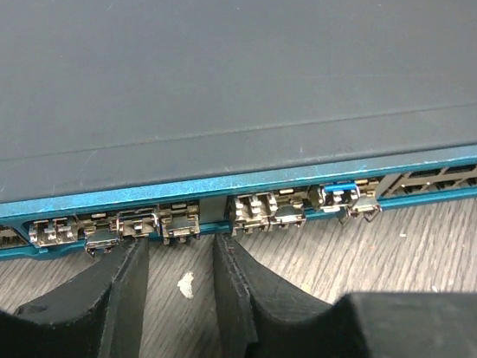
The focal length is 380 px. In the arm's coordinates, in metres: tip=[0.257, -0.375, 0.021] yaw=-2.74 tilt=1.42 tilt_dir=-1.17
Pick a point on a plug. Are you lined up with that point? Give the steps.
Plug: pixel (179, 226)
Going straight down, the gripper lands at: (180, 238)
Gap right in the image ~ 0.001 m
Gap up in the image ~ -0.004 m
Image right, in the arm's axes = (cos(yaw), sin(yaw)) = (cos(-2.74), sin(-2.74)) = (-0.920, -0.391)
Image up, in the arm's axes = (-sin(yaw), cos(yaw)) = (0.391, -0.920)
Move = gap right * image right + gap up * image up = 0.001 * (-0.920, -0.391) + (-0.004) * (0.391, -0.920) = (-0.002, 0.003) m
Target = tip + move = (0.257, -0.375) + (-0.002, 0.003) = (0.255, -0.372) m
Distance to move = sqrt((-0.002)**2 + 0.003**2) = 0.004 m
Lined up (within 0.02 m)? 0.004 < 0.02, so yes
